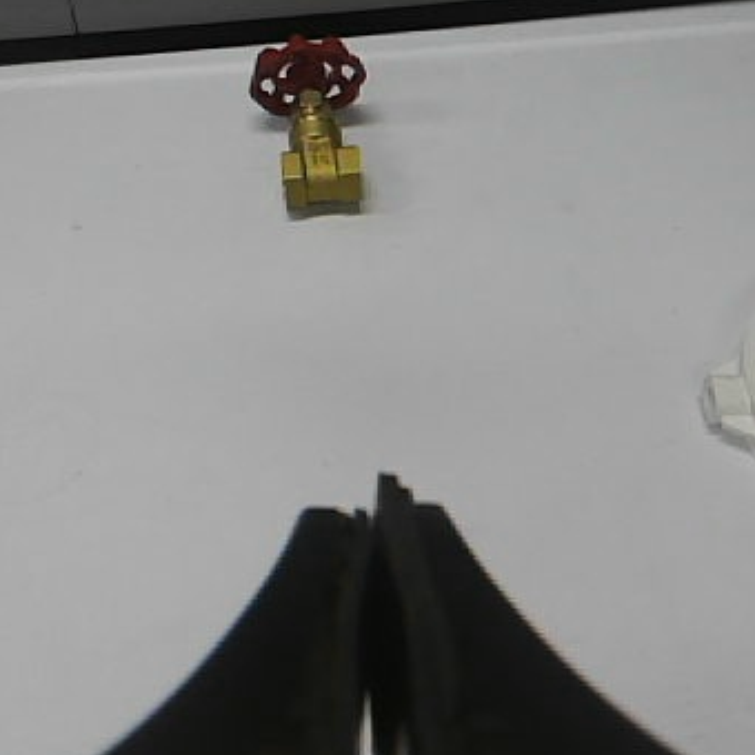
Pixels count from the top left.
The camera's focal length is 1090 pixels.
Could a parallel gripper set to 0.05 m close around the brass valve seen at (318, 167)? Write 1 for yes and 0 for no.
1

